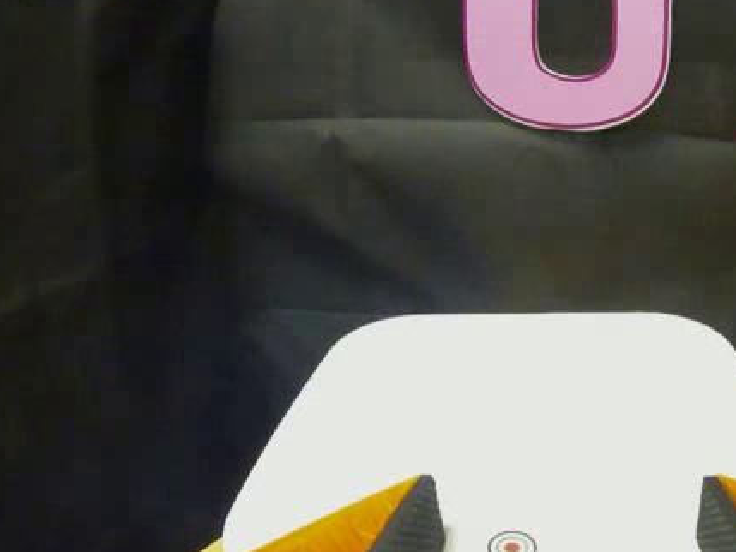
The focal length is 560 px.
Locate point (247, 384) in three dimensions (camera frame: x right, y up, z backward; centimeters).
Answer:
(-24.3, -23.3, -102.6)

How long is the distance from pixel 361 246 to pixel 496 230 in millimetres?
245

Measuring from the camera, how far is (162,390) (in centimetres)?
81.3

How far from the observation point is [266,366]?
1049 mm

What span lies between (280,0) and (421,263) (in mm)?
543

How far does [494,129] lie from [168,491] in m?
0.82

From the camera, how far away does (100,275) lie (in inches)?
26.93

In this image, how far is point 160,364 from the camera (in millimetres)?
810

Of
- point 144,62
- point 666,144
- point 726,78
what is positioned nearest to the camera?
point 726,78

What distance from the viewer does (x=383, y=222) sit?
881mm

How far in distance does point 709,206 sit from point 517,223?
0.27m

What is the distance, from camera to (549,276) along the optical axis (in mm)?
759

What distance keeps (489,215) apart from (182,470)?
69.6cm

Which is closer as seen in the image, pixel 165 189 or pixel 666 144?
pixel 666 144

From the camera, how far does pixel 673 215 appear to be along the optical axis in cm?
60.9

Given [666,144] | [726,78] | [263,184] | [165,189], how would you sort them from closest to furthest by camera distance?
[726,78] → [666,144] → [165,189] → [263,184]

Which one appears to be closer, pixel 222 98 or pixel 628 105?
pixel 628 105

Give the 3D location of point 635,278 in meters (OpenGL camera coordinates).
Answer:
(0.365, -0.007, -0.682)

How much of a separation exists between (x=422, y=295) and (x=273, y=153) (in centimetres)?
36.5

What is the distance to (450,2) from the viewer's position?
654mm

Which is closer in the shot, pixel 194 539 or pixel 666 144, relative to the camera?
pixel 666 144

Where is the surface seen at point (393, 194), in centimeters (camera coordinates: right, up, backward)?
(3.7, 14.3, -84.5)

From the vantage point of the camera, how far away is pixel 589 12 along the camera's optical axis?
0.56 metres
